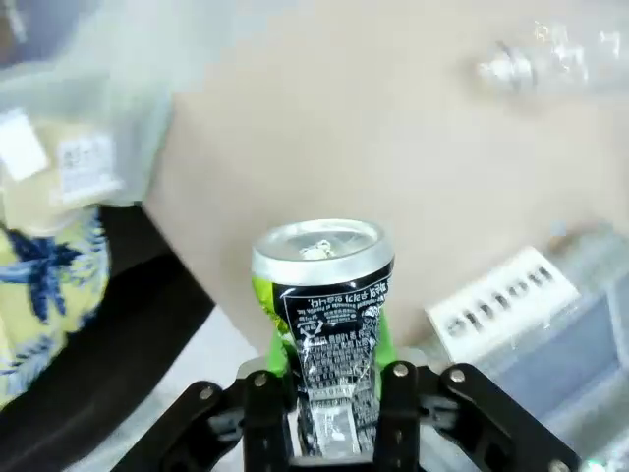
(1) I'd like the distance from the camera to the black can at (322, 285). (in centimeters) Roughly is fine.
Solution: 11 cm
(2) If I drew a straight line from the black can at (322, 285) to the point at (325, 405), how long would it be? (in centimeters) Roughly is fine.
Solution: 5 cm
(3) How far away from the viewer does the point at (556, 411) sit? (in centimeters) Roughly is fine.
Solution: 31 cm
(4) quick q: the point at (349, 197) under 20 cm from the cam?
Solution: No
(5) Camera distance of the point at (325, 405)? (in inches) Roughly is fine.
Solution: 5 in
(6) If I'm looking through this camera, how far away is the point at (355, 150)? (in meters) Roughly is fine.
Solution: 0.28 m
